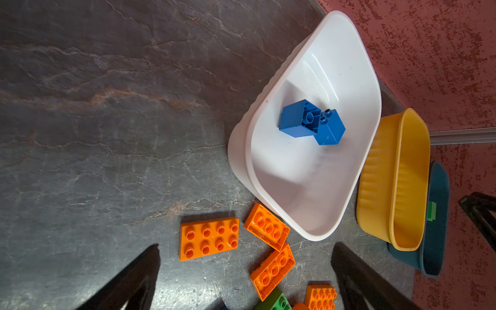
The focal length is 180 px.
From the camera's view, which side of the orange brick located at (x=207, y=237) should I push, left or right, to slide it away from the glossy blue brick located at (x=300, y=116)?
=> Right.
If you numbered the glossy blue brick located at (x=300, y=116) and the orange brick located at (x=207, y=237) from left to right, which would get number 1: the glossy blue brick located at (x=300, y=116) or the orange brick located at (x=207, y=237)?
=> The orange brick.
Treating the image as a 2D array with row 0 at the bottom, is the glossy blue brick located at (x=300, y=116) in a higher-numbered row than the orange brick located at (x=207, y=237)?
=> Yes.
Rejecting the object shown higher in the frame, which of the orange brick located at (x=207, y=237) or the glossy blue brick located at (x=300, y=116) would be chosen?
=> The orange brick.
